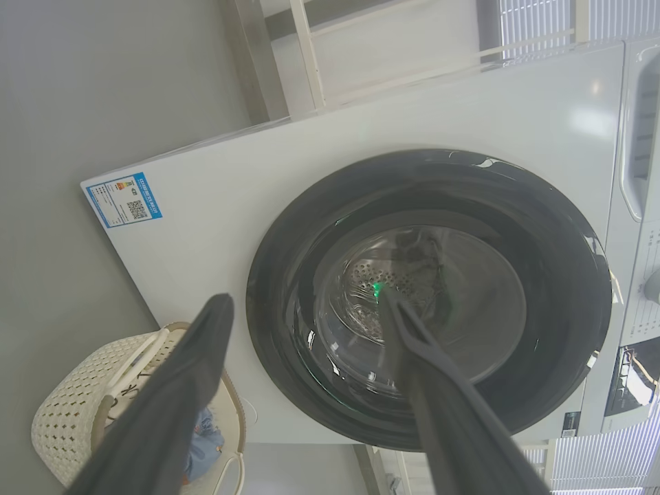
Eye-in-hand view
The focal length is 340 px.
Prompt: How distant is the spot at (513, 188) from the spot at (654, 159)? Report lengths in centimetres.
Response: 17.3 cm

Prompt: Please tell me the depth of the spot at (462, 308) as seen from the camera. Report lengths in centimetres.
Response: 51.7 cm

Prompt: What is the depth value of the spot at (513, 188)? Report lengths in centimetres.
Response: 38.6 cm

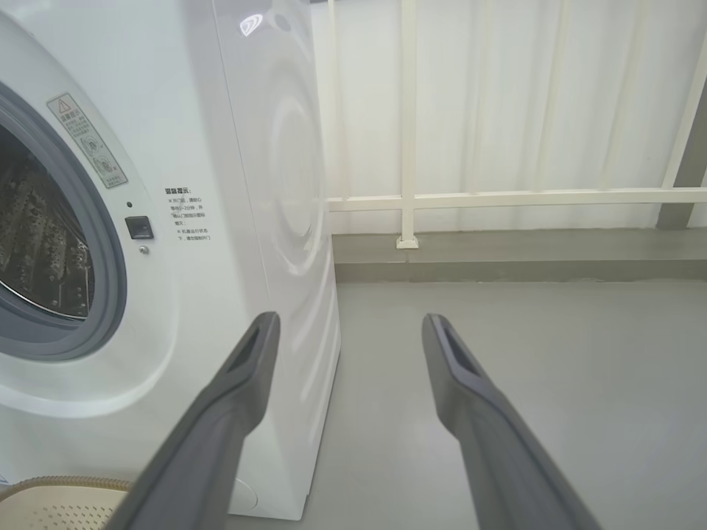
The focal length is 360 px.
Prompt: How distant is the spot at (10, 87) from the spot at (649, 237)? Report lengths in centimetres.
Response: 155.8 cm

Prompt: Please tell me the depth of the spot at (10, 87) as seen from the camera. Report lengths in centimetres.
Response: 29.2 cm

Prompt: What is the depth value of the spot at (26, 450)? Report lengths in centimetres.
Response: 48.7 cm

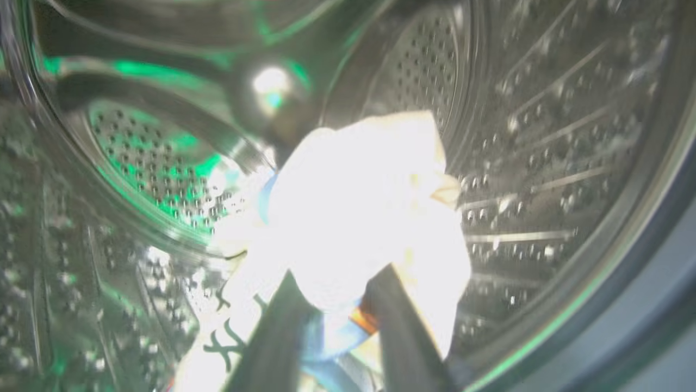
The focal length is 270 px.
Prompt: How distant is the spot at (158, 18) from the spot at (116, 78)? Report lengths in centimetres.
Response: 8.0 cm

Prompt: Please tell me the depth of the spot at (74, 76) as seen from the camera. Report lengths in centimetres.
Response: 25.5 cm

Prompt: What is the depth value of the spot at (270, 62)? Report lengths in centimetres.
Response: 28.3 cm

